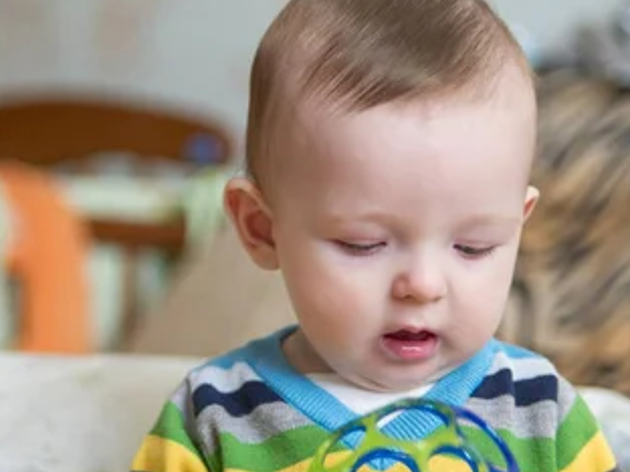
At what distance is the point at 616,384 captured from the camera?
1.23m

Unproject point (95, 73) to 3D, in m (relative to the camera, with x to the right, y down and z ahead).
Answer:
(-0.45, -0.33, 2.73)

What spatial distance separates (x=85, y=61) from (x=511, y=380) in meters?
2.12

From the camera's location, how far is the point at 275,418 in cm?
73

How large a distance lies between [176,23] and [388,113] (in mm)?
2054

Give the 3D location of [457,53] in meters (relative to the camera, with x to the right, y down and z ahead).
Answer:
(0.07, -0.09, 0.66)

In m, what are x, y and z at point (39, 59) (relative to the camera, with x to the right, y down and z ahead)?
(-0.58, -0.37, 2.79)

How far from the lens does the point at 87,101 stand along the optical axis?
266 cm

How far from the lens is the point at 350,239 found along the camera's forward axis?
67 centimetres

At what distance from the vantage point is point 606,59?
155cm

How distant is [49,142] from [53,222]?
611mm

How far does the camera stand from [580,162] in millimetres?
1420

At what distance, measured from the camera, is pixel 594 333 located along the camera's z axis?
4.27 ft

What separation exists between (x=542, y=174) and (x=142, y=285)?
1.03m

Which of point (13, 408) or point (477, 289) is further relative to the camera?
point (13, 408)

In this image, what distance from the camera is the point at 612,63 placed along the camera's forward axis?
1526 mm

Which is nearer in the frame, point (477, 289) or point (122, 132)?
point (477, 289)

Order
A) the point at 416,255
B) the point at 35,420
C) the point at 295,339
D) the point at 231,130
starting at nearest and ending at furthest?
the point at 416,255 → the point at 295,339 → the point at 35,420 → the point at 231,130

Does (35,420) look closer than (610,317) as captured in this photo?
Yes

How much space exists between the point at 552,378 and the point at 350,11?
237mm

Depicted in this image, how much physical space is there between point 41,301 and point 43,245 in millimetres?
90

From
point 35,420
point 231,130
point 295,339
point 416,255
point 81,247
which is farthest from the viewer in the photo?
point 231,130

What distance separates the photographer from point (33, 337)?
2049 millimetres
